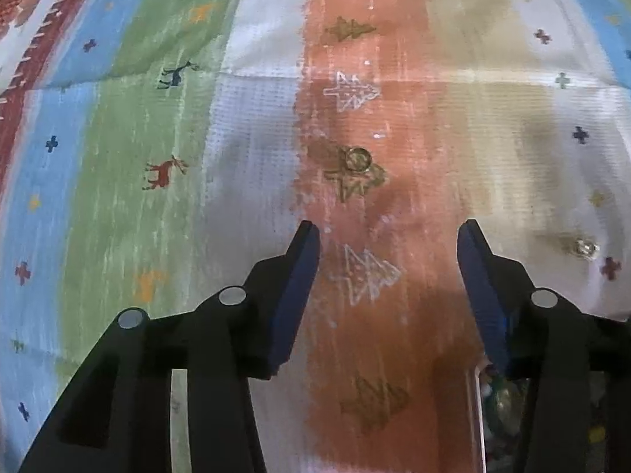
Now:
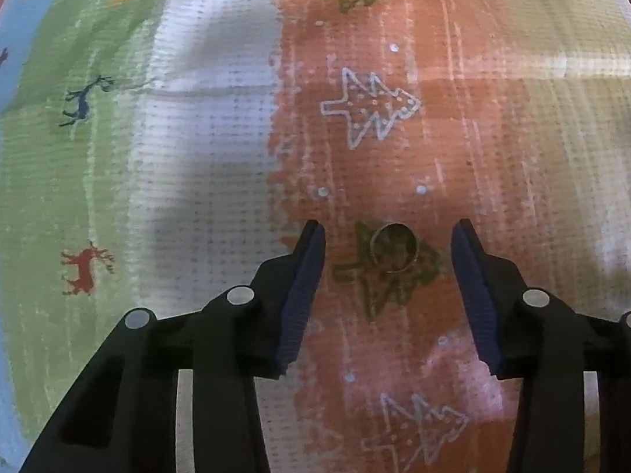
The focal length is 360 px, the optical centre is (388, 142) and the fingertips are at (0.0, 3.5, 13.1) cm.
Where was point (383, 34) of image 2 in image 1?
[361, 54]
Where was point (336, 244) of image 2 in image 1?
[327, 160]
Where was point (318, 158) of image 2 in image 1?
[320, 116]
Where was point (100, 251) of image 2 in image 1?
[178, 161]
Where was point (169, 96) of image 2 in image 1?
[236, 77]
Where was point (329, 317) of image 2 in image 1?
[319, 197]
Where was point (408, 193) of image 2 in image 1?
[369, 137]
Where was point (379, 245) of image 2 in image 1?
[350, 160]
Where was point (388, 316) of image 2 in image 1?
[353, 201]
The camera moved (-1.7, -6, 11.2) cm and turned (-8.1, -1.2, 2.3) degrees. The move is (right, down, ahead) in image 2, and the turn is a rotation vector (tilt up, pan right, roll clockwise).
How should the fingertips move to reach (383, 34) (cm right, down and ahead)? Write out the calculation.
In image 1: (361, 54)
Lens distortion: small
With the camera's turn undone = (361, 54) rotated by (8.1, 1.2, -2.3) degrees = (363, -1)
Disparity in y = -1 - 34 = -35 px
Pixels from centre = -1 - 142 = -143 px
Depth = (focal length · move down - pixels from centre · move ahead) / disparity = (360 · (-6) - (-143) · 11.2) / (-35) = (-2160 - (-1601.6)) / (-35) = -558.4 / (-35) = 16.0 cm
Right of the camera ≈ -0.2 cm
Down from the camera ≈ -5.0 cm
Offset = (right, down, depth) - fingertips = (-0.2, -5.0, 16.0) - (0.0, 3.5, 13.1) = (-0.2, -8.5, 2.9) cm
Would the fingertips close on that exact spot? no
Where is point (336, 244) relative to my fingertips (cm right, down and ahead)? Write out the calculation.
In image 1: (327, 160)
Lens distortion: small
With the camera's turn undone = (327, 160) rotated by (8.1, 1.2, -2.3) degrees = (334, 111)
Disparity in y = 111 - 244 = -133 px
Pixels from centre = 111 - 142 = -31 px
Depth = (focal length · move down - pixels from centre · move ahead) / disparity = (360 · (-6) - (-31) · 11.2) / (-133) = (-2160 - (-347.2)) / (-133) = -1812.8 / (-133) = 13.6 cm
Right of the camera ≈ -2.0 cm
Down from the camera ≈ 4.0 cm
Offset = (right, down, depth) - fingertips = (-2.0, 4.0, 13.6) - (0.0, 3.5, 13.1) = (-2.0, 0.5, 0.5) cm
Would the fingertips close on that exact spot? yes
